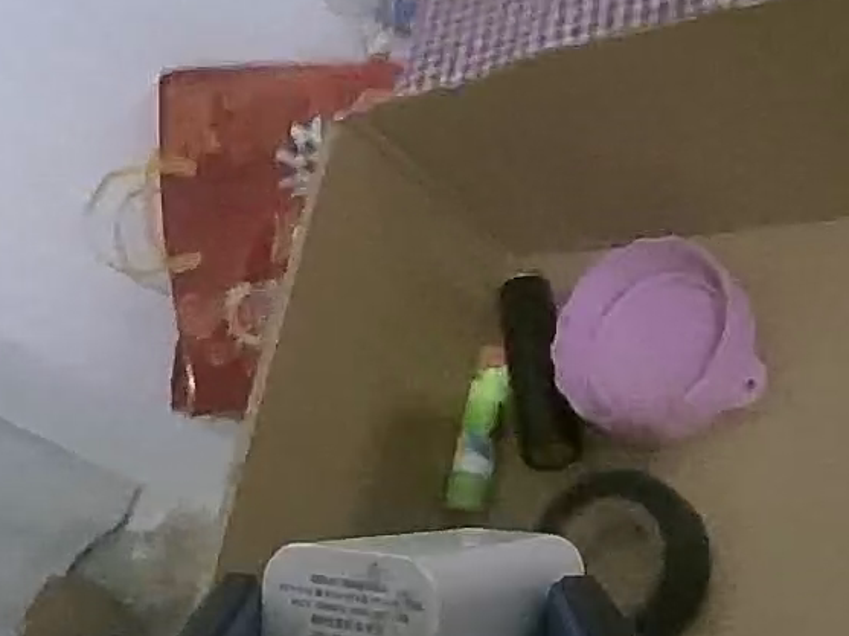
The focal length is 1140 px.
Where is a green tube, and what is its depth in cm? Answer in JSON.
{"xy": [477, 429], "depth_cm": 42.1}
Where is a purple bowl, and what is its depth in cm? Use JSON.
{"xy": [659, 350], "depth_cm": 38.3}
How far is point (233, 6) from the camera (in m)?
1.143
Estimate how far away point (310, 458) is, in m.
0.368
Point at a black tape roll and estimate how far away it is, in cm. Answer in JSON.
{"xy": [630, 540], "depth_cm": 36.4}
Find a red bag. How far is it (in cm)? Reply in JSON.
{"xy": [250, 238], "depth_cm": 89.9}
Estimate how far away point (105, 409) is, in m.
1.070
